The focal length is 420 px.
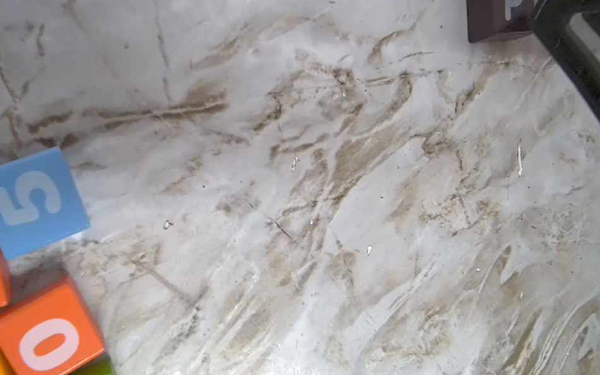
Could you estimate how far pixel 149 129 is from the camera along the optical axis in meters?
0.169

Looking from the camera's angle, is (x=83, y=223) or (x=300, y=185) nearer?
(x=83, y=223)

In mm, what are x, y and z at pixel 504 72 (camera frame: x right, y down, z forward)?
(111, -58, 257)

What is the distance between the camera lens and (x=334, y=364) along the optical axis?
21.5cm

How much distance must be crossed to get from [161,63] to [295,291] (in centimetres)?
11.3

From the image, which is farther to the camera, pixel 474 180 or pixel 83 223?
pixel 474 180

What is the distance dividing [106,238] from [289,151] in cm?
8.8

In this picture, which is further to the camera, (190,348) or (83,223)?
(190,348)

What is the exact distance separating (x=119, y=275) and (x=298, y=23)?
0.425 feet

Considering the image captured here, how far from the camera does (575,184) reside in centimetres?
29.0

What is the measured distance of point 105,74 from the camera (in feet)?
0.528

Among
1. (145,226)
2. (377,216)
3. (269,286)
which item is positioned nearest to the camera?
(145,226)

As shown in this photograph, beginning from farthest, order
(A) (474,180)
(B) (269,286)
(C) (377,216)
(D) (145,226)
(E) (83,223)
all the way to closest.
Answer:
(A) (474,180) → (C) (377,216) → (B) (269,286) → (D) (145,226) → (E) (83,223)

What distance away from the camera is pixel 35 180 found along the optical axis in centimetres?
13.8

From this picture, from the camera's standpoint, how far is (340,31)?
0.208 m

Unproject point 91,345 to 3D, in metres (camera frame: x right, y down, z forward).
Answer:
(-0.079, 0.056, 0.148)

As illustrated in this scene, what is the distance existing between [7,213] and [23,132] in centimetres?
3.1

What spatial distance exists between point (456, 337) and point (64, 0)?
9.80 inches

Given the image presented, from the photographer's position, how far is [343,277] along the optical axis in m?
0.215

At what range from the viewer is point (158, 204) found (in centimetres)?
17.2

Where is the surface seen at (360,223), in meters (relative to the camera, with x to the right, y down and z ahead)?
(0.029, 0.018, 0.218)

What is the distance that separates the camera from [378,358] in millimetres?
227

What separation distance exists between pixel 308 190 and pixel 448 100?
0.093 m
